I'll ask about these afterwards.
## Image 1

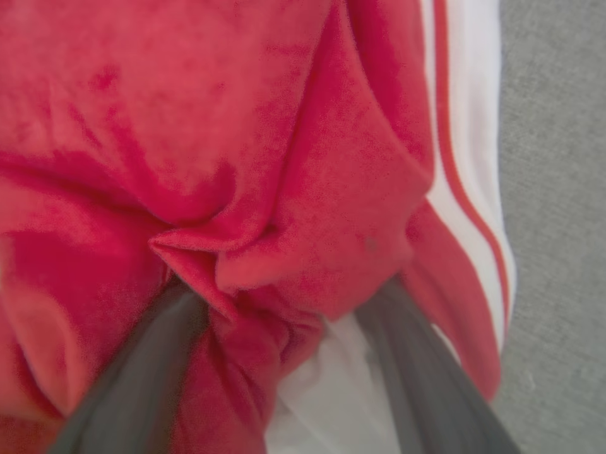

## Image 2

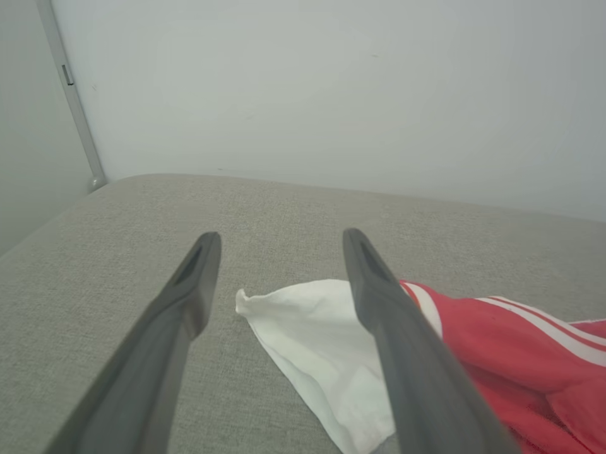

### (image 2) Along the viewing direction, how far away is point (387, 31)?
~46.2 cm.

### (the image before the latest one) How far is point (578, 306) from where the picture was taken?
~10.7 cm.

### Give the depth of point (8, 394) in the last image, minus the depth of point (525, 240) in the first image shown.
7.8 cm.

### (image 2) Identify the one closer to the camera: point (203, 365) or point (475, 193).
Point (203, 365).

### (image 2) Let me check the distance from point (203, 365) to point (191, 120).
~50.3 cm.

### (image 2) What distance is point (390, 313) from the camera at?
~7.4 cm.

